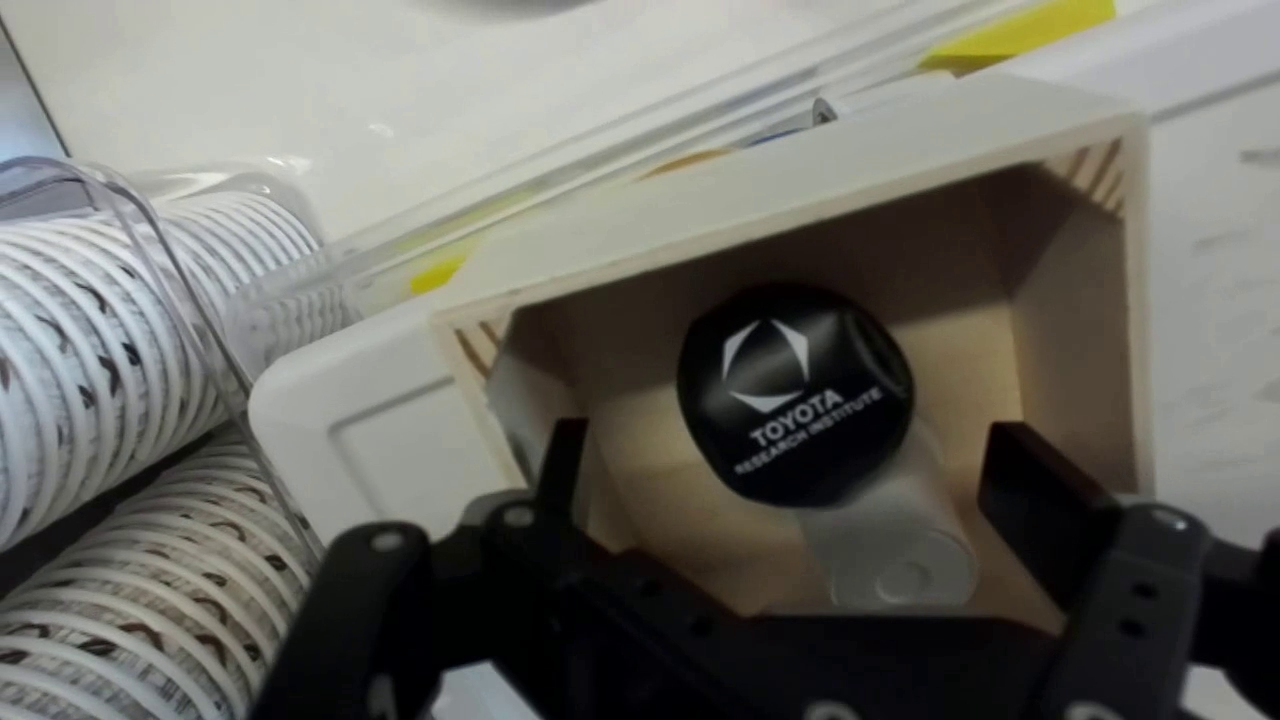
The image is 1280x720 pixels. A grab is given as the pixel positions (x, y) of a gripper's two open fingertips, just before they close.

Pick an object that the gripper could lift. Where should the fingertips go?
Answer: [[647, 414], [928, 319]]

